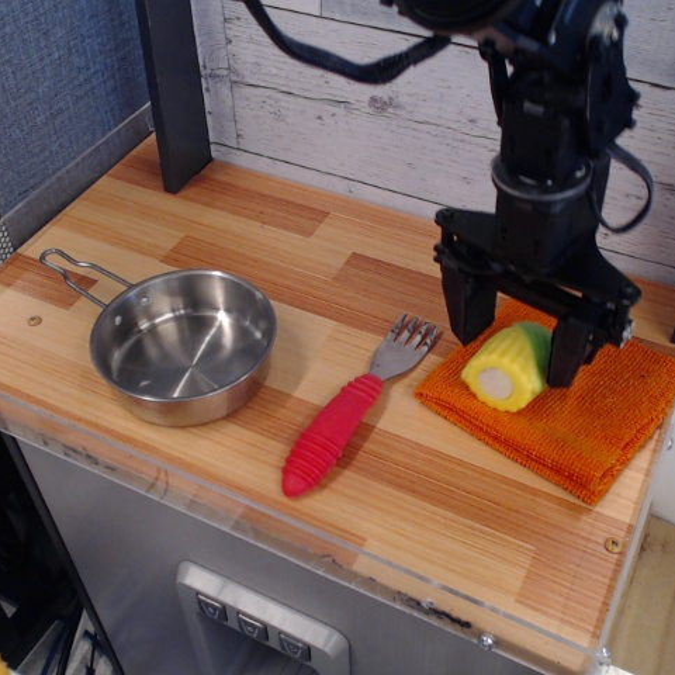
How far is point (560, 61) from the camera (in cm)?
28.7
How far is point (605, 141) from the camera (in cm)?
33.6
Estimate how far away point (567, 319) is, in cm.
37.7
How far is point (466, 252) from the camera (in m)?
0.407
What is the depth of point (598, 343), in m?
0.387
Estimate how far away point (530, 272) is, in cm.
37.5
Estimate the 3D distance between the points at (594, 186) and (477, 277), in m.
0.072
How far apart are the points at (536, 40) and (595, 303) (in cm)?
13.4
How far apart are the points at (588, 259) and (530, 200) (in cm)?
5.3
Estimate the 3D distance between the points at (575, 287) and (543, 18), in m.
0.126
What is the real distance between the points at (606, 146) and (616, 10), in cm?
5.7
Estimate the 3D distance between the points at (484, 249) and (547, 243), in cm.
3.7
